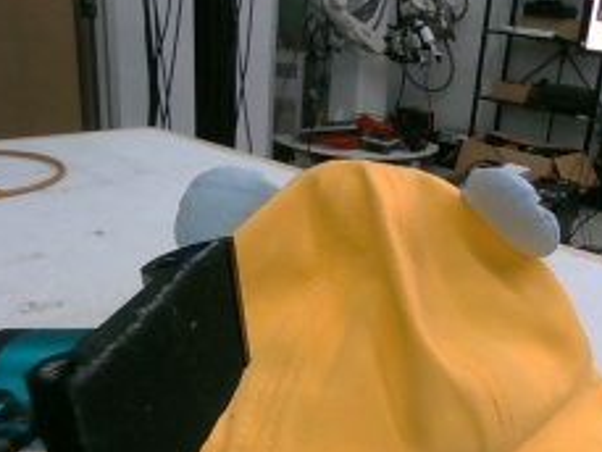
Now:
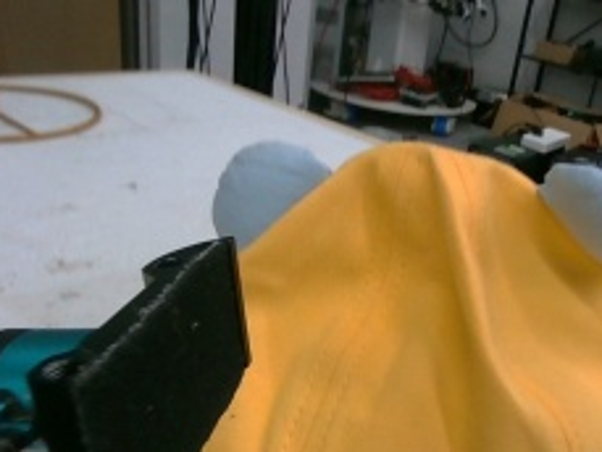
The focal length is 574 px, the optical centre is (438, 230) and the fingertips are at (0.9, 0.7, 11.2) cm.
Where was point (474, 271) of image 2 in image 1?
[405, 263]
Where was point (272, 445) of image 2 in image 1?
[235, 423]
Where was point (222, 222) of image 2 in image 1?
[183, 239]
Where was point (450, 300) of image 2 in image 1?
[388, 292]
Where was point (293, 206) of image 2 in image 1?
[245, 220]
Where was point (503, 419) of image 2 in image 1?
[435, 383]
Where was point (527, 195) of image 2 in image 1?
[452, 198]
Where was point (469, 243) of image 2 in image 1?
[400, 239]
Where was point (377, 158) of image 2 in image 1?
[317, 174]
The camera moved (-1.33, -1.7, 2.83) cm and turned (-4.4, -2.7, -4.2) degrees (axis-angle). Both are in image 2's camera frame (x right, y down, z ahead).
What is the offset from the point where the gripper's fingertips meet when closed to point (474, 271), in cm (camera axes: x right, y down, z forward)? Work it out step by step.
In image 1: (405, 263)
Lens distortion: small
Without the rotation = (405, 263) rotated by (4.4, 2.7, 4.2) degrees = (431, 217)
Shift in y = 217 - 271 = -54 px
Pixels from centre = 217 - 230 = -13 px
Depth = (focal length * move down - pixels from centre * move ahead) / shift = (574 * (-1.7) - (-13) * 2.83) / (-54) = (-975.8 - (-36.79)) / (-54) = -939.01 / (-54) = 17.4 cm
Right of the camera = (x - centre x) * depth / focal length = (474 - 438) * 17.4 / 574 = 1.1 cm
Down from the camera = (y - centre y) * depth / focal length = (271 - 230) * 17.4 / 574 = 1.2 cm
From the fingertips = (right, down, depth) - fingertips = (1.1, 1.2, 17.4) - (0.9, 0.7, 11.2) = (0.2, 0.5, 6.2) cm
If I closed now, would that point be between the fingertips? no
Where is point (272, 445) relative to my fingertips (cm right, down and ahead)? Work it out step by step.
In image 1: (235, 423)
Lens distortion: small
Without the rotation = (235, 423) rotated by (4.4, 2.7, 4.2) degrees = (257, 359)
Shift in y = 359 - 445 = -86 px
Pixels from centre = 359 - 230 = 129 px
Depth = (focal length * move down - pixels from centre * move ahead) / shift = (574 * (-1.7) - 129 * 2.83) / (-86) = (-975.8 - 365.07) / (-86) = -1340.87 / (-86) = 15.6 cm
Right of the camera = (x - centre x) * depth / focal length = (272 - 438) * 15.6 / 574 = -4.5 cm
Down from the camera = (y - centre y) * depth / focal length = (445 - 230) * 15.6 / 574 = 5.8 cm
From the fingertips = (right, down, depth) - fingertips = (-4.5, 5.8, 15.6) - (0.9, 0.7, 11.2) = (-5.4, 5.1, 4.4) cm
If I closed now, would that point be between the fingertips? no
